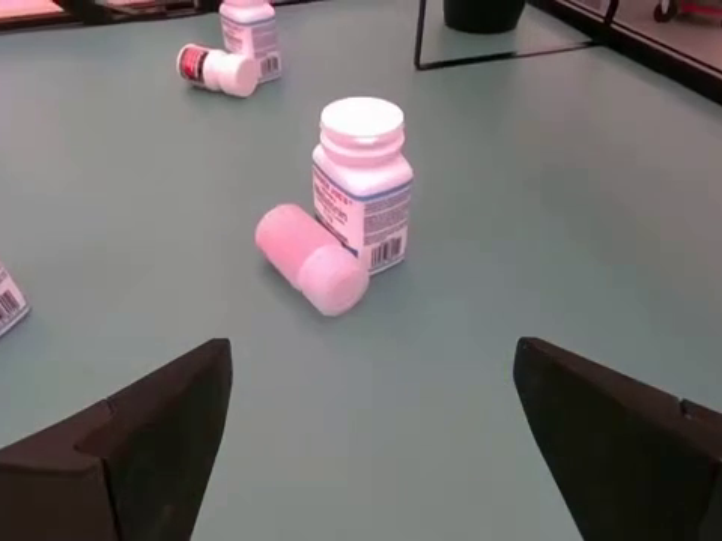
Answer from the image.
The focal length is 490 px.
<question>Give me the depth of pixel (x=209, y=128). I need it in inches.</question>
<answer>About 15.2 inches</answer>
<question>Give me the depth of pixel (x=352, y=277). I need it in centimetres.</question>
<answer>About 23.5 centimetres</answer>
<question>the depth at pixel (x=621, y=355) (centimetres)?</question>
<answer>About 23.7 centimetres</answer>
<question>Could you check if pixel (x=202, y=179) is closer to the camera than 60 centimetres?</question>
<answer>Yes</answer>
